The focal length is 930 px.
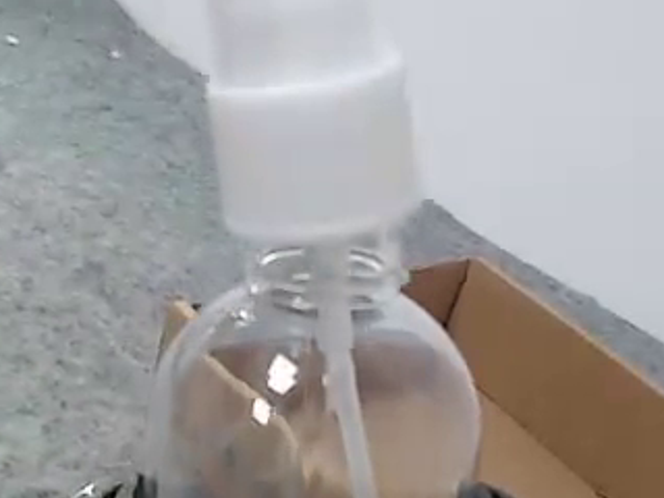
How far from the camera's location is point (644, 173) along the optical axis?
49.7cm

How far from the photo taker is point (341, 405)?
0.118 meters

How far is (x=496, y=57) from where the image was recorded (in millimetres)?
541

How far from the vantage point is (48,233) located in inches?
17.18

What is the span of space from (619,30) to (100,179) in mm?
279

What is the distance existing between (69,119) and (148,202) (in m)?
0.098

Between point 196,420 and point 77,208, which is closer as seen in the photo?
point 196,420

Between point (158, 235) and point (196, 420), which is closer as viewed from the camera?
point (196, 420)

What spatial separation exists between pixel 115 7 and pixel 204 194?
0.991 feet

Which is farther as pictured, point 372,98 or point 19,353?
point 19,353

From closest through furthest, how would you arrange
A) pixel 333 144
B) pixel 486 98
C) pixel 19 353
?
pixel 333 144 < pixel 19 353 < pixel 486 98

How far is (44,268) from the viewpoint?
0.408 metres

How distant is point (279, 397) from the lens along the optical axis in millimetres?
118

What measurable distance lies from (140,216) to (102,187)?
0.031m

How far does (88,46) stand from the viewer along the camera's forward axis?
664mm

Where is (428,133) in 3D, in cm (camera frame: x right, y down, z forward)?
(5.9, -7.0, 58.1)

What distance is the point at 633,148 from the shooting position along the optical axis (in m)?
0.498

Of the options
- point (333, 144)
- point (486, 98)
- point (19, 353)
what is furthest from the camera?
point (486, 98)

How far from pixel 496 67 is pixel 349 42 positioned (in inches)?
17.82

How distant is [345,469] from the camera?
4.69 inches

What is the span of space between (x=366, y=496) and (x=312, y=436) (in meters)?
0.011

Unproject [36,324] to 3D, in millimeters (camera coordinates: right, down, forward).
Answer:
(-118, 30, 371)

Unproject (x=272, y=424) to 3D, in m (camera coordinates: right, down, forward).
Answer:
(-0.008, 0.022, 0.118)
